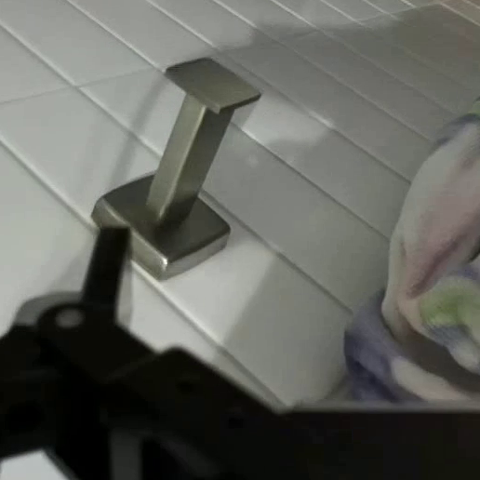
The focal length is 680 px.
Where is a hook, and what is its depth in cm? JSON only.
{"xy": [191, 164], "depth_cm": 29.8}
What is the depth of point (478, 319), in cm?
23.0
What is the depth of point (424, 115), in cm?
55.9
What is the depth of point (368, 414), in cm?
9.5
